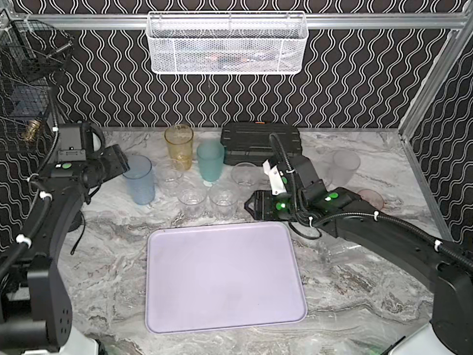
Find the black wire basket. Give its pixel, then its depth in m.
(5, 97), 0.952 m
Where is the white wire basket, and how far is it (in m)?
(215, 43), 0.615 m
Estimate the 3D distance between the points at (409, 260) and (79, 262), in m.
0.765
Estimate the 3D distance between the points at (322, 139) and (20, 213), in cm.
95.3
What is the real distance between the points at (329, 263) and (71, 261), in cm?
65.6
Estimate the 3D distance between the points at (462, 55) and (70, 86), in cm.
114.5
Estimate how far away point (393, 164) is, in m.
1.145
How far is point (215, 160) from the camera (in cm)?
107.5
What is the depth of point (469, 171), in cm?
95.3
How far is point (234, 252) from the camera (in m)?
0.967
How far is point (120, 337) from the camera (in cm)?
82.0
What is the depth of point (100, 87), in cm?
114.7
